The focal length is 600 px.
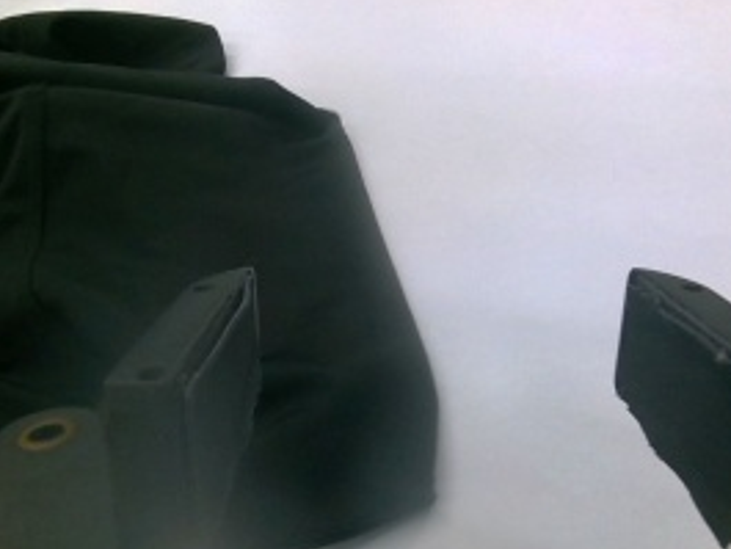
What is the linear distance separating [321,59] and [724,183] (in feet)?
0.690

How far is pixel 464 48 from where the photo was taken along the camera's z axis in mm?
317

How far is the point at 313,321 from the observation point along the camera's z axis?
190mm

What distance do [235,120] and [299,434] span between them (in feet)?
0.490

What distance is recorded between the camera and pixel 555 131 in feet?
0.837

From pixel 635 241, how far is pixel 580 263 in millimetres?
23

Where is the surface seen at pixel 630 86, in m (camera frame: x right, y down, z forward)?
(0.123, -0.087, 0.272)

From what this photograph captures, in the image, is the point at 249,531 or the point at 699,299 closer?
the point at 699,299

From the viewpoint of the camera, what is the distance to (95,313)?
0.660ft

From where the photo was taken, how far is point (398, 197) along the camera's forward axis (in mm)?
237

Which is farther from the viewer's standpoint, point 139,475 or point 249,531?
point 249,531

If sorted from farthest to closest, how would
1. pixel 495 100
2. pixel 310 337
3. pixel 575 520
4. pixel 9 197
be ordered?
pixel 495 100 > pixel 9 197 > pixel 310 337 > pixel 575 520

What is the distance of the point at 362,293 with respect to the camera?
0.195m

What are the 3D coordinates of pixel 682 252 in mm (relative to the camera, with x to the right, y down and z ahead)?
(107, -7, 198)

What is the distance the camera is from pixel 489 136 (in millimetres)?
258

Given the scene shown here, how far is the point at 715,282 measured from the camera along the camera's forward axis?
7.36 inches

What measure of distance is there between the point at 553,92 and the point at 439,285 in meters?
0.132

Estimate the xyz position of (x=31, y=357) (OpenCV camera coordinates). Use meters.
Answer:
(-0.105, 0.026, 0.192)

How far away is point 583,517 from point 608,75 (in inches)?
8.49

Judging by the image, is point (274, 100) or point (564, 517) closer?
point (564, 517)

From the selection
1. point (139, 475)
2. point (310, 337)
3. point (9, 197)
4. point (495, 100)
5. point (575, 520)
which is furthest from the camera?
point (495, 100)

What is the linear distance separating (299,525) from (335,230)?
0.345ft

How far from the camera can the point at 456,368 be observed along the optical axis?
17.8cm
